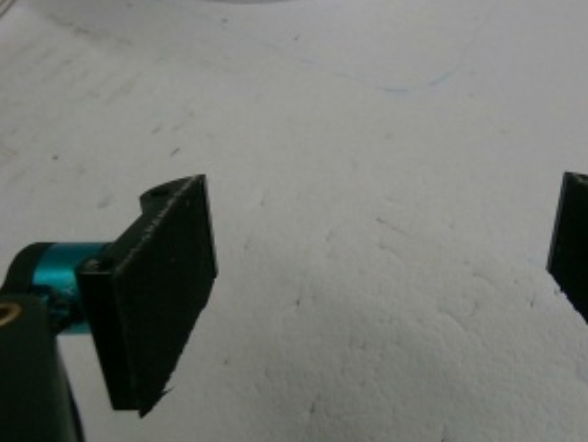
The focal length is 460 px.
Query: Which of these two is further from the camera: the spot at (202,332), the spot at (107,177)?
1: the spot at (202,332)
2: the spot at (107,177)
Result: 2
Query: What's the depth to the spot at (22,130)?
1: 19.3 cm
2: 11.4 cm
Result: 1
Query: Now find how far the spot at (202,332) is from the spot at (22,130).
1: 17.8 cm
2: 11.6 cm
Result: 2
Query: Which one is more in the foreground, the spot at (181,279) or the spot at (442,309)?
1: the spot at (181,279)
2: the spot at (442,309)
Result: 1
